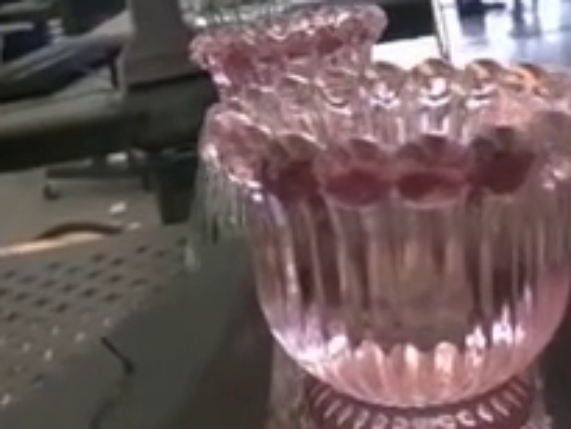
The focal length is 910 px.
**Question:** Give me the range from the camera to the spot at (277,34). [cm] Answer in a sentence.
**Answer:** The photo places the spot at (277,34) at a depth of 18.4 centimetres.

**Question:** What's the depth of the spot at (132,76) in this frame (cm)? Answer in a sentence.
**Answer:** The camera sees the spot at (132,76) at a depth of 62.6 centimetres.

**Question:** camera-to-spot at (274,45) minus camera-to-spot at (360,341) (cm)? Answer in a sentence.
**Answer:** The spot at (274,45) is more remote from the camera than the spot at (360,341) by 9.2 centimetres.

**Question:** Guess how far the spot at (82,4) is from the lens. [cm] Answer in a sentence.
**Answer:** The range from the camera to the spot at (82,4) is 394.4 centimetres.

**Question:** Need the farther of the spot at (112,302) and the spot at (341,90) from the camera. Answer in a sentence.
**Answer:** Measured from the camera, the farther of the spot at (112,302) and the spot at (341,90) is the spot at (112,302).

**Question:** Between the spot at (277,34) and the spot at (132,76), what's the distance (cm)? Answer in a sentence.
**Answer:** The distance from the spot at (277,34) to the spot at (132,76) is 45.9 centimetres.

